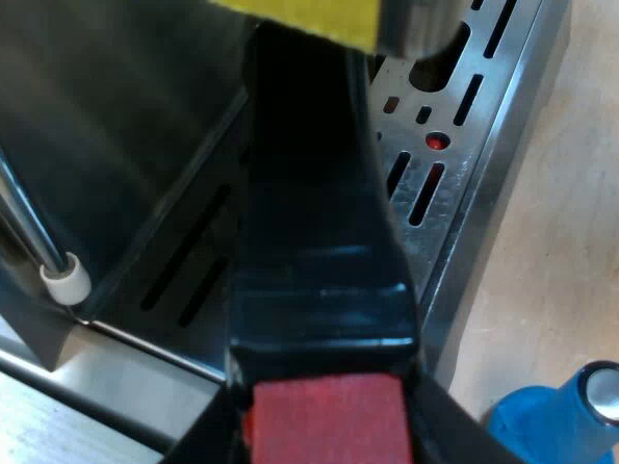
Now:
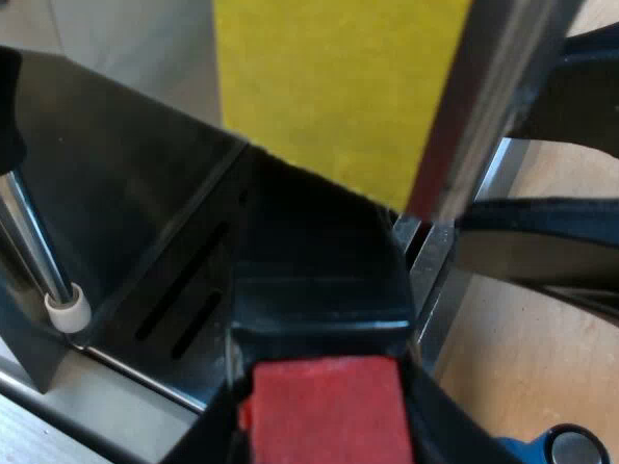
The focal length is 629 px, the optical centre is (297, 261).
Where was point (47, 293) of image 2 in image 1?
[42, 264]
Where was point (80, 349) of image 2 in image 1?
[85, 323]
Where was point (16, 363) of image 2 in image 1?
[20, 342]
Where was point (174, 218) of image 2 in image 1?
[172, 185]
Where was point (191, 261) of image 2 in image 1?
[194, 227]
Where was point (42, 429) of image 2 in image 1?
[52, 407]
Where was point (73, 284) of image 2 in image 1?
[68, 253]
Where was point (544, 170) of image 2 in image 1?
[559, 109]
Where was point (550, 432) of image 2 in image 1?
[583, 370]
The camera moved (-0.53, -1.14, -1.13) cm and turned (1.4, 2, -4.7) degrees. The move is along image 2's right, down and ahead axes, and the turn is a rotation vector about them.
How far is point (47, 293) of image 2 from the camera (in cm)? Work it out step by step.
Same point in image 1: (42, 264)
Lens distortion: small
Without the rotation = (42, 264) rotated by (-1.4, -2, 4.7) degrees = (16, 257)
Parallax in y = 257 - 293 = -36 px
Pixels from centre = 257 - 261 = -4 px
Depth = (focal length * move down - pixels from centre * move ahead) / parallax = (629 * (-1.14) - (-4) * (-1.13)) / (-36) = (-717.06 - 4.52) / (-36) = -721.58 / (-36) = 20.0 cm
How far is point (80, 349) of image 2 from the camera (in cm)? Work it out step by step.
Same point in image 1: (85, 323)
Lens distortion: small
Without the rotation = (85, 323) rotated by (-1.4, -2, 4.7) degrees = (55, 321)
Parallax in y = 321 - 349 = -28 px
Pixels from centre = 321 - 261 = 60 px
Depth = (focal length * move down - pixels from centre * move ahead) / parallax = (629 * (-1.14) - 60 * (-1.13)) / (-28) = (-717.06 - (-67.8)) / (-28) = -649.26 / (-28) = 23.2 cm
